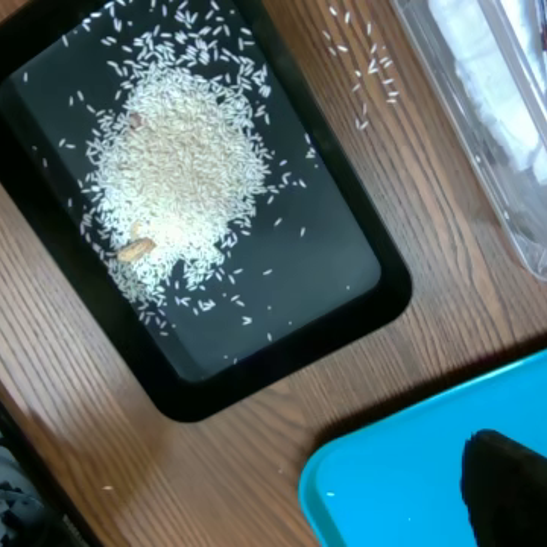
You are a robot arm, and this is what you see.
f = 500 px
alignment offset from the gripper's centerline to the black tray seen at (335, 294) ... 2.9 in right and 3.6 in down.
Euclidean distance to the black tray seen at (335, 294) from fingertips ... 10.4 in.
